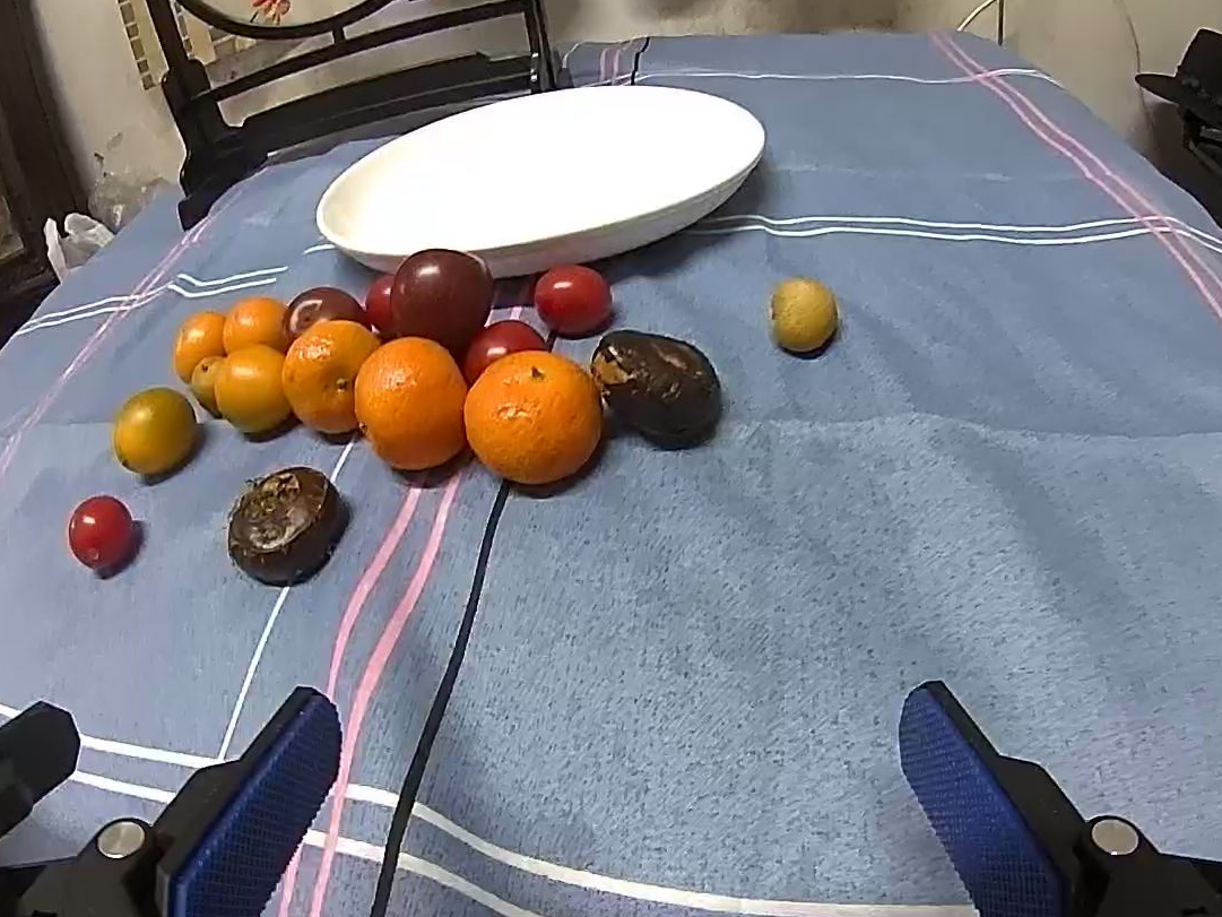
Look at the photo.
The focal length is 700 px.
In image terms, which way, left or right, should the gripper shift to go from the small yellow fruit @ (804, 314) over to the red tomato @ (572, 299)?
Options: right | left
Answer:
left
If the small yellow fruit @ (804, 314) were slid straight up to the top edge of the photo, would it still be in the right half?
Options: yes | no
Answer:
yes
